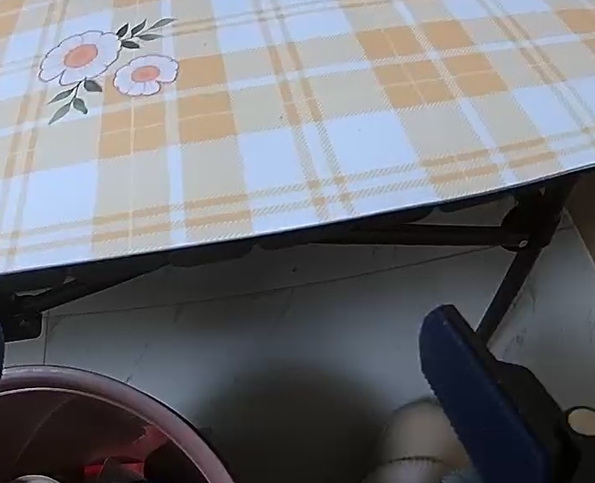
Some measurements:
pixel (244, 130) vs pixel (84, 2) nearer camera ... pixel (244, 130)
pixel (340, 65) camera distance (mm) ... 193
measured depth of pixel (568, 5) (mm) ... 218
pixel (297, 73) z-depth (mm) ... 191
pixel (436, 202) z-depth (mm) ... 156
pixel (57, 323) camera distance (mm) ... 670
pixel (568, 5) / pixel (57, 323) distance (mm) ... 693
